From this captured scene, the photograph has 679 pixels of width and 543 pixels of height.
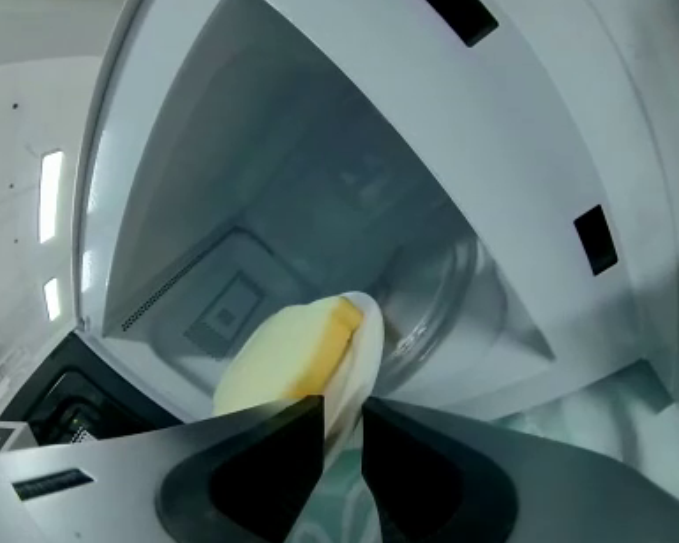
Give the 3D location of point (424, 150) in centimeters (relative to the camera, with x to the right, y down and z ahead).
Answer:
(2.2, -3.1, 6.4)

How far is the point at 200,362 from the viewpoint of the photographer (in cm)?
28.0

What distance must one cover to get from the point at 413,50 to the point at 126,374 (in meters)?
0.31

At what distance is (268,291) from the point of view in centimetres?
41.3

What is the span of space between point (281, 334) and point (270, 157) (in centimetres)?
23.3

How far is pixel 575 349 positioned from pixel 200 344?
339 mm

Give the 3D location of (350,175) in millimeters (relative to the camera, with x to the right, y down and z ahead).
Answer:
(13, -123, 329)

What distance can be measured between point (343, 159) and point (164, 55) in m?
0.27

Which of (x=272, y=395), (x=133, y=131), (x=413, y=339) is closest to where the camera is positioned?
(x=133, y=131)

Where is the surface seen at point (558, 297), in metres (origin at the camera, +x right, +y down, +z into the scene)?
(0.075, 0.009, 0.076)

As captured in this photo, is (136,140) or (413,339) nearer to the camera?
(136,140)

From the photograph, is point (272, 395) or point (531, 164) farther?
point (272, 395)

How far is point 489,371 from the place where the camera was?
12.0cm

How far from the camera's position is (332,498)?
17.8 cm

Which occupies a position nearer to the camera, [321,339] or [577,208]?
[577,208]

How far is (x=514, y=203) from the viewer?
2.52 inches

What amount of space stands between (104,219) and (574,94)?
0.600 feet

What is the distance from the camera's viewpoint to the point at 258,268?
41.2 cm

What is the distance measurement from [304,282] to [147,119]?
1.211 feet

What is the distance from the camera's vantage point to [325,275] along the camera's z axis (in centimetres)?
43.0

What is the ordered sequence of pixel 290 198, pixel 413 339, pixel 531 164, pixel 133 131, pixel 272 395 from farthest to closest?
pixel 290 198 > pixel 413 339 > pixel 272 395 > pixel 133 131 > pixel 531 164

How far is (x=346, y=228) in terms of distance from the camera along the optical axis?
0.37 m

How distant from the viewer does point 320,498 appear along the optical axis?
18.6 centimetres
